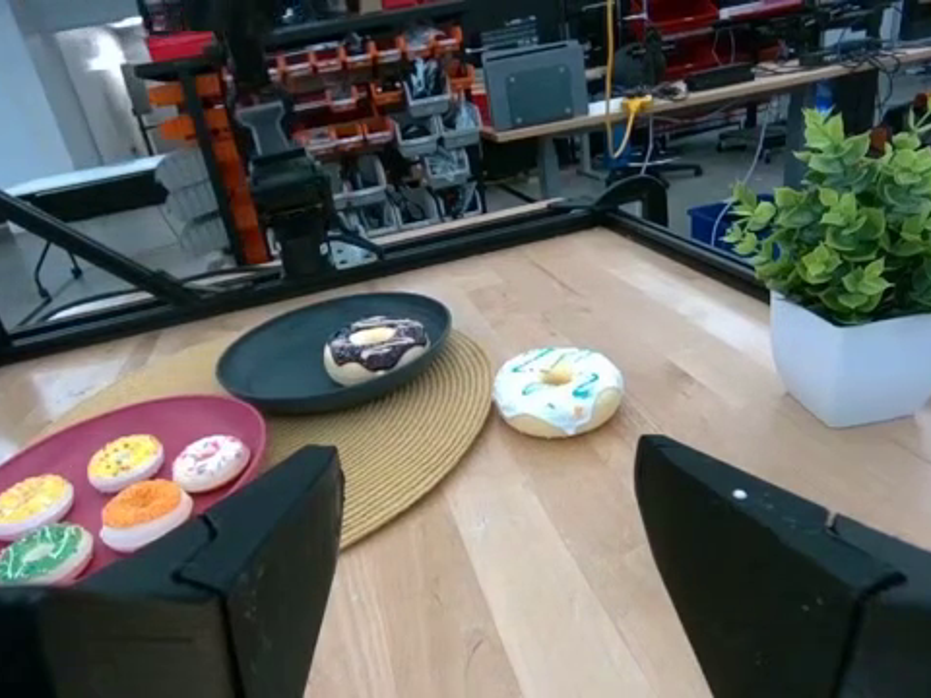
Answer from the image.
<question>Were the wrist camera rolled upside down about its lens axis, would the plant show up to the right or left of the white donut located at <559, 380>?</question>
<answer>Left.</answer>
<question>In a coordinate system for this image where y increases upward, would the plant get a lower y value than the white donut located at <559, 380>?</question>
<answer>No.</answer>
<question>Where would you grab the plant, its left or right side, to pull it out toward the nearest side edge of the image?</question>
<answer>Right.</answer>
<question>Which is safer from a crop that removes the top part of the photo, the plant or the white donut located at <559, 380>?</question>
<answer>The white donut.</answer>
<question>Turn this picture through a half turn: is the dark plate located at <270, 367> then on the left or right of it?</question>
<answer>Right.</answer>
